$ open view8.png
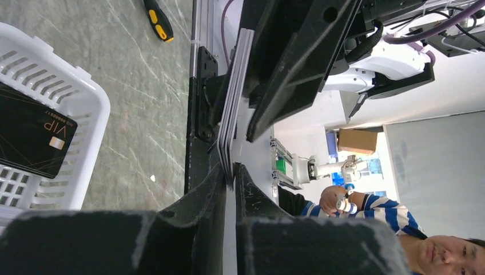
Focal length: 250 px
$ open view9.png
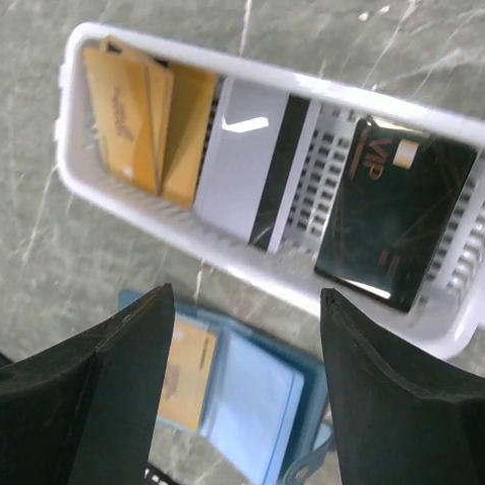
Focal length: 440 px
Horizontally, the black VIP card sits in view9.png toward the right.
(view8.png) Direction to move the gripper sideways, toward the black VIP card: left.
